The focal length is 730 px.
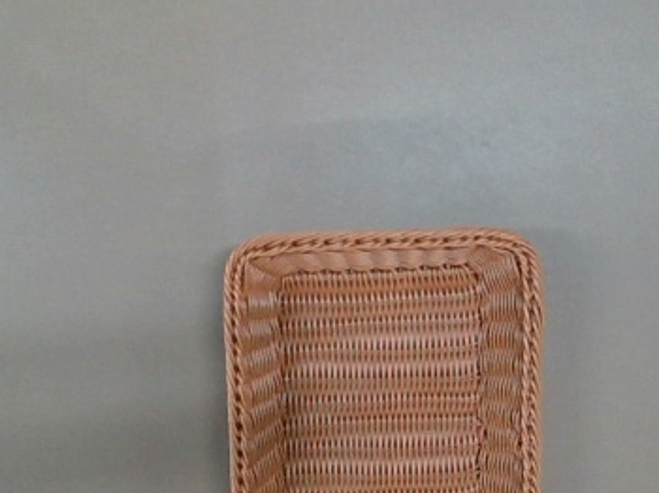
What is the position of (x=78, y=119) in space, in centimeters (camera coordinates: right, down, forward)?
(-20.8, -10.5, 61.9)

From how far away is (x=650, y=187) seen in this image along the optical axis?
1.973 ft

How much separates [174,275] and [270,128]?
0.484 feet

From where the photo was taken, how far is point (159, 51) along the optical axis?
2.014 feet

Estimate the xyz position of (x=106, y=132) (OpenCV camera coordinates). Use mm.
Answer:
(-185, -94, 619)

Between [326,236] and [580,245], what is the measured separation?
0.217 meters

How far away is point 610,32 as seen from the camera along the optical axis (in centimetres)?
59.7

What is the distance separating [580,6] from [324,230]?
0.917 ft

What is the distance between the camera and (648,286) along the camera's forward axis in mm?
605

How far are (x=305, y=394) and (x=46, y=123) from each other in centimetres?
31.4

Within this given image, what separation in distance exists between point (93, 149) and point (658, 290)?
1.609ft

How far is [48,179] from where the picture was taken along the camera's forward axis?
0.623 m

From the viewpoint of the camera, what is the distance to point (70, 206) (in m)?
0.623

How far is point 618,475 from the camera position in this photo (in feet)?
2.012

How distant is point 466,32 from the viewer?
1.977 feet

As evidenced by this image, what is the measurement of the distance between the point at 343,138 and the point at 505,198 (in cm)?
14.4

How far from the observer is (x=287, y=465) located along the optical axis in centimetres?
62.0

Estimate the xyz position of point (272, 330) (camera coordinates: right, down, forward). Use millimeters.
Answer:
(-47, 70, 607)
